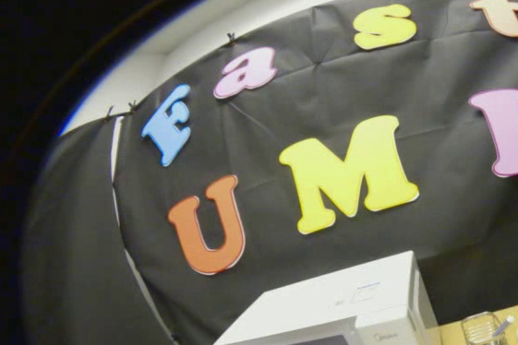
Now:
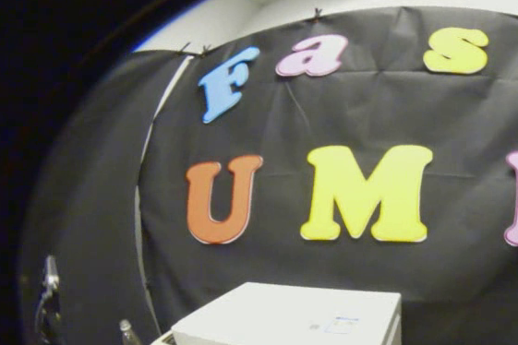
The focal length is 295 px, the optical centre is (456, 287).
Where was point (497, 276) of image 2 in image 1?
[500, 210]
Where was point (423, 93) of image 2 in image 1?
[367, 70]
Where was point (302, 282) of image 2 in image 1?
[317, 273]
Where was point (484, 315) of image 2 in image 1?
[500, 253]
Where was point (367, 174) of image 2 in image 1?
[342, 156]
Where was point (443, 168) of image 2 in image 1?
[412, 128]
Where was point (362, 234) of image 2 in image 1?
[357, 211]
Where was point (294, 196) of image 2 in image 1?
[279, 199]
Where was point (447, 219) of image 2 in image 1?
[433, 171]
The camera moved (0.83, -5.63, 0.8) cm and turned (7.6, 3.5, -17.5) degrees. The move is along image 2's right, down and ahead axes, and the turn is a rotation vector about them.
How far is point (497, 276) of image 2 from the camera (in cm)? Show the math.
In image 1: (500, 210)
Lens distortion: too large to triangulate
Estimated depth ~ 82.7 cm
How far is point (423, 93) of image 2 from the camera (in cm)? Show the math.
In image 1: (367, 70)
Lens distortion: too large to triangulate
Estimated depth ~ 68.1 cm
